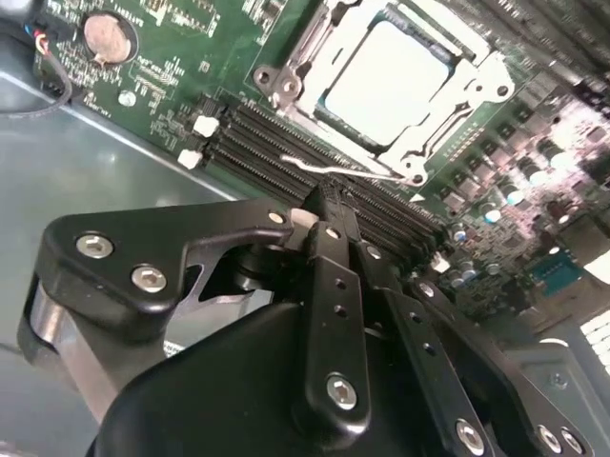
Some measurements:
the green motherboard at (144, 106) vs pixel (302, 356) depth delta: 4.7 inches
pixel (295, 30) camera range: 6.4 inches
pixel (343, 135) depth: 7.4 inches
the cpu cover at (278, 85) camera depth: 6.7 inches
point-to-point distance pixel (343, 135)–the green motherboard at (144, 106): 3.9 inches
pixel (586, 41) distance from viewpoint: 6.1 inches
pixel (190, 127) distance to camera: 7.6 inches
